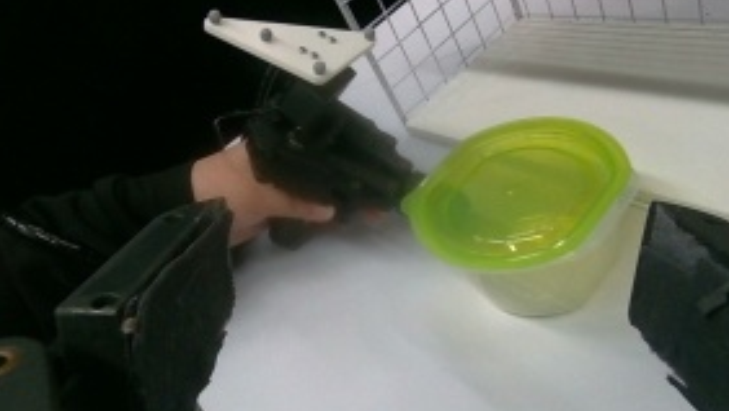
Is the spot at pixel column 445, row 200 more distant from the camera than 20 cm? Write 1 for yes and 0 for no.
1
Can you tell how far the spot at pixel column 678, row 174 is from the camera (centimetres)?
It's about 29.3 cm away.
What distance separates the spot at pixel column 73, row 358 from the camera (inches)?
Close to 2.6 in.
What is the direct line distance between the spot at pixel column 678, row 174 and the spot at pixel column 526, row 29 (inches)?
My estimate is 9.1 in.
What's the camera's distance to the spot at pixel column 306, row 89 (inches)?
12.1 in or so.
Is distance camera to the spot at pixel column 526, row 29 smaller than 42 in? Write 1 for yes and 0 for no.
1
